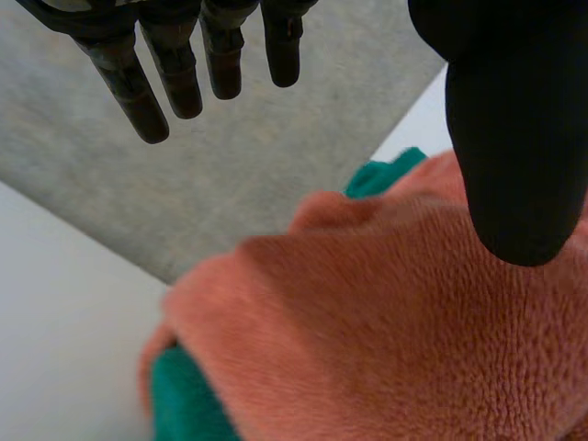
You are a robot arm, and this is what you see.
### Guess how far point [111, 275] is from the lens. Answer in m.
Looks like 0.464m.

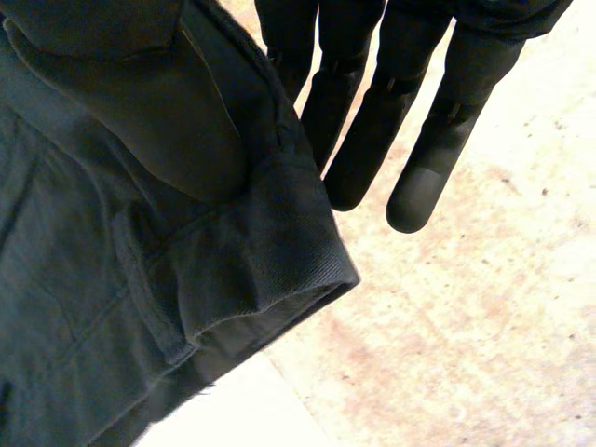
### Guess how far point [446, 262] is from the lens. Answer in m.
Looks like 0.662m.

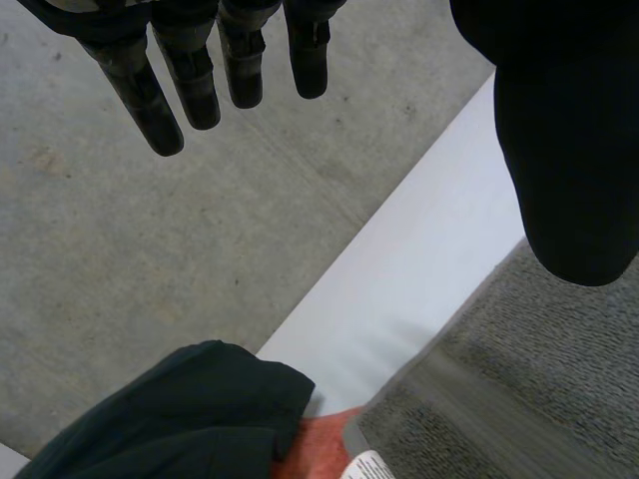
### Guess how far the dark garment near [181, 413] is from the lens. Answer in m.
Looks like 0.282m.

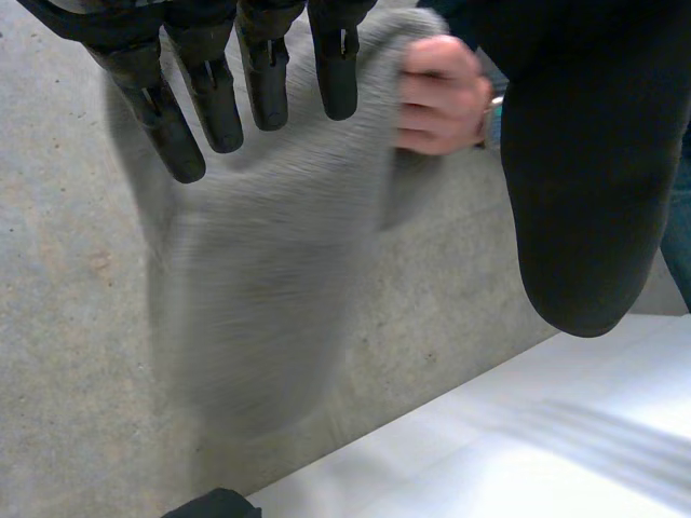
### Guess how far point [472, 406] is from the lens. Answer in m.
Looks like 0.707m.

